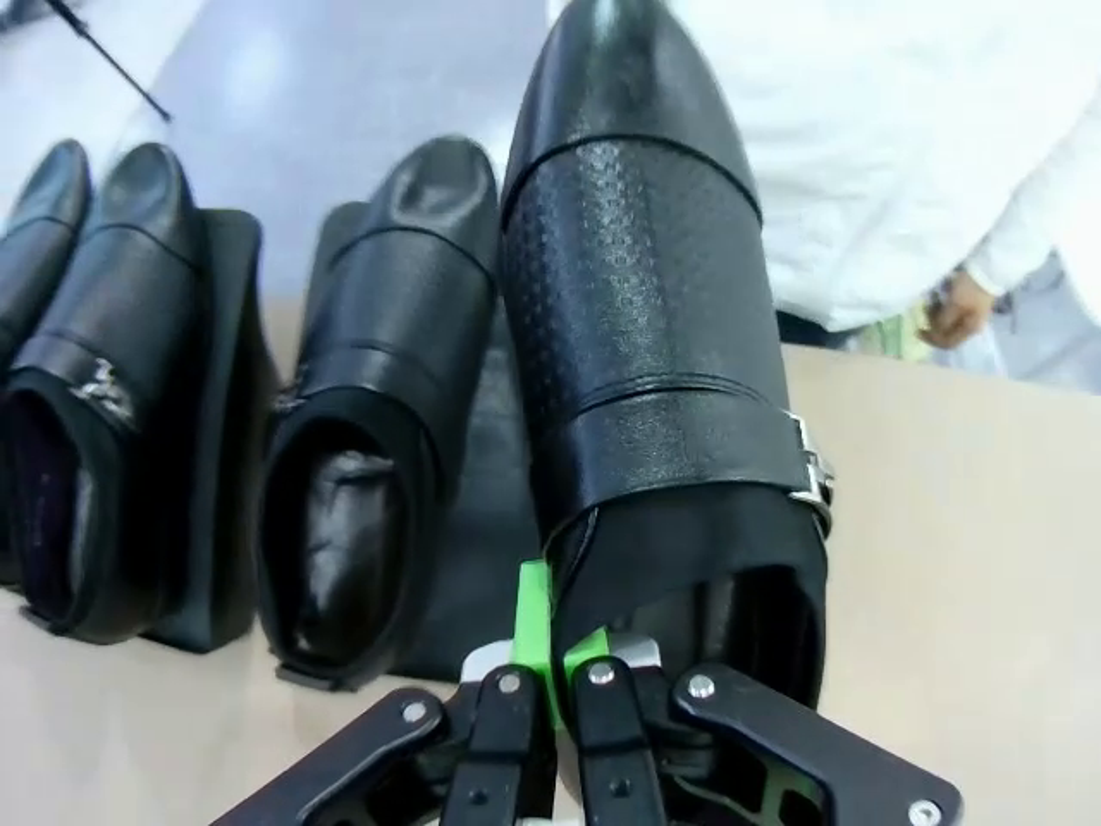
Input: how far away is the black leather slip-on shoe near x=369, y=425 from the camera in this shot
Measure in centimetres.
Output: 21.9 centimetres.
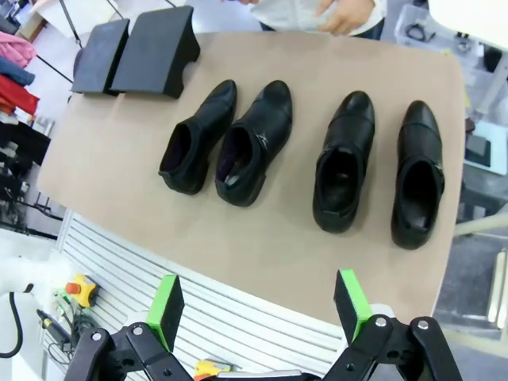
Input: how far away is the shoe near x=343, y=160 from the camera in this shot
Measure in centimetres.
Output: 43.6 centimetres.
